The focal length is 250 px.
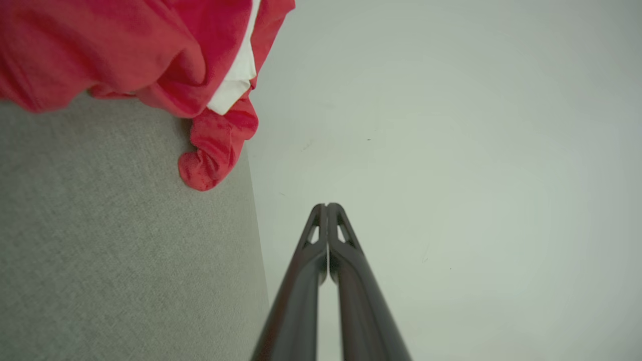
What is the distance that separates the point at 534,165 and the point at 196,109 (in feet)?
2.562

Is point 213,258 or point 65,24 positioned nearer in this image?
point 65,24

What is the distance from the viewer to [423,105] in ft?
1.887

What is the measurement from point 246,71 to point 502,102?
2.052 feet

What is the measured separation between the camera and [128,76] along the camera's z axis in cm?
8.9

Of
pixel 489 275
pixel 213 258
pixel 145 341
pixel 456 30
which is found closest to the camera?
pixel 145 341

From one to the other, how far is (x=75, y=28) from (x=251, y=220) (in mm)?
332

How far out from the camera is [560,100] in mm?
538

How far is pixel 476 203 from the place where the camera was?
2.218ft

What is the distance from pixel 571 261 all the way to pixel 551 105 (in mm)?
521

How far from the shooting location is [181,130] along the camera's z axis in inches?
7.18

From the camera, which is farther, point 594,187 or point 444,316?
point 444,316

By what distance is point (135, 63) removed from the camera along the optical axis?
0.291 feet

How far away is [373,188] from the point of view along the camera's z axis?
0.694 meters

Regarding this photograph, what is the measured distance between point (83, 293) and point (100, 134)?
0.252 feet

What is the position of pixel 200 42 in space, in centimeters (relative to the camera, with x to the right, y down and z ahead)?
(-5.9, -6.5, 11.8)

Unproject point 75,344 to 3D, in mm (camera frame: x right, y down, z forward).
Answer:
(-116, 80, 108)

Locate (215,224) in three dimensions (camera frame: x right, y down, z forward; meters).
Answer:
(-0.104, 0.050, 0.245)

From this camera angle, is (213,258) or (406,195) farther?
(406,195)

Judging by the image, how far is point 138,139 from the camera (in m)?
0.141

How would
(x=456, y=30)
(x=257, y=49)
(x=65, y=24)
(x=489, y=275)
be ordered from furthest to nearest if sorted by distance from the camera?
(x=489, y=275)
(x=456, y=30)
(x=257, y=49)
(x=65, y=24)

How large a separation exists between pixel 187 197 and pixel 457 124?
60.7 centimetres

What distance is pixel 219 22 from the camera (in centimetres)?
11.9
